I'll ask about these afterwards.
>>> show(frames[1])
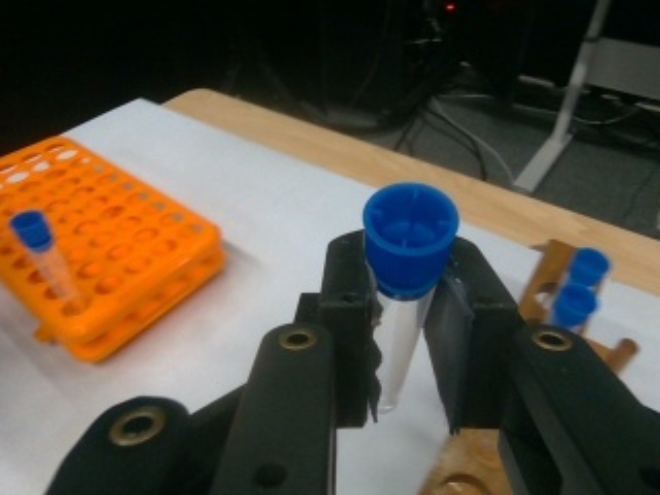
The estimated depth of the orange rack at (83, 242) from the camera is 0.34 meters.
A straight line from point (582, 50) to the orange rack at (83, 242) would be 1.55 meters long.
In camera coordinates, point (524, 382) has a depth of 0.06 meters.
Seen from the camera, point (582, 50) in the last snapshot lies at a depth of 1.37 meters.
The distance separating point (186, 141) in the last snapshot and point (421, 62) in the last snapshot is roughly 1.48 meters.
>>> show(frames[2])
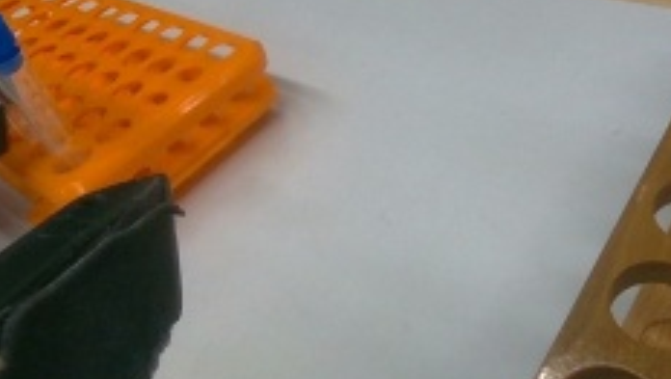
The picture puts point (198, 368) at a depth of 0.26 meters.
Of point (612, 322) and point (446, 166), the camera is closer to point (612, 322).
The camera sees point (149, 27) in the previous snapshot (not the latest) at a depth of 1.28 meters.
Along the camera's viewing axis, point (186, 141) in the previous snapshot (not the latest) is 0.53 meters out.
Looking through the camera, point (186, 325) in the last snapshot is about 0.28 meters away.
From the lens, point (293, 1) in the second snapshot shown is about 0.45 meters away.
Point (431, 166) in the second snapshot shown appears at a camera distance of 0.30 meters.
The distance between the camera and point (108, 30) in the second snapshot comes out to 0.38 meters.
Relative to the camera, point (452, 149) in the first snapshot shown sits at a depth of 1.65 meters.
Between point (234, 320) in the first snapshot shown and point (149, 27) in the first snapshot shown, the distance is 1.24 meters.
